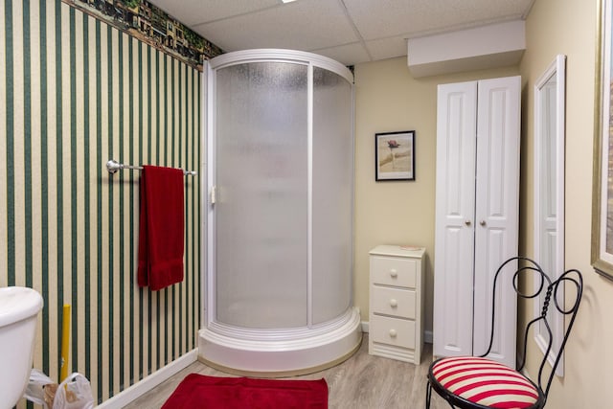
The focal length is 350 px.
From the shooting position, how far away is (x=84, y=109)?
1.75 meters

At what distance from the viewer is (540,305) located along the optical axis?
1823mm

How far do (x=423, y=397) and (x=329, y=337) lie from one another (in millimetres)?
711

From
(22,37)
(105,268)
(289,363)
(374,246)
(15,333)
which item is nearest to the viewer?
(15,333)

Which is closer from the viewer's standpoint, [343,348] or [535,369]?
[535,369]

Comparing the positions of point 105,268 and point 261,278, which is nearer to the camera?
point 105,268

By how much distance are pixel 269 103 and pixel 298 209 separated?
0.76 meters

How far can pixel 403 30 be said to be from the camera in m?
2.46

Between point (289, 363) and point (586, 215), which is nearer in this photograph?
point (586, 215)

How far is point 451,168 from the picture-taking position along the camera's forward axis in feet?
7.85

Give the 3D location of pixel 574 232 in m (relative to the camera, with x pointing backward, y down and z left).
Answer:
(-1.42, 0.11, -1.09)

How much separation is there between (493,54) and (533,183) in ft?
3.19

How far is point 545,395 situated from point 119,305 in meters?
2.04

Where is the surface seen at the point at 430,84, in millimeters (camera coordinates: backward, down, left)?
(-2840, -973, -1008)

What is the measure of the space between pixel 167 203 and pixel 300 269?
3.29ft

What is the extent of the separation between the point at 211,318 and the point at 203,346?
7.7 inches

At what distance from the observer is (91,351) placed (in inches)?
71.6

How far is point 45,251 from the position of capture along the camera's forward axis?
62.6 inches

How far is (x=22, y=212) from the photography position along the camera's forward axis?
1497 millimetres

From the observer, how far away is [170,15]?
2.26 m

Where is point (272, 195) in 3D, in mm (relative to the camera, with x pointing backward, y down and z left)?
(-2449, -60, 238)

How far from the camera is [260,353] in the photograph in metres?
2.34

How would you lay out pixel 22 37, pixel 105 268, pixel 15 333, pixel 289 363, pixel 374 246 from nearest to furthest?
pixel 15 333 < pixel 22 37 < pixel 105 268 < pixel 289 363 < pixel 374 246
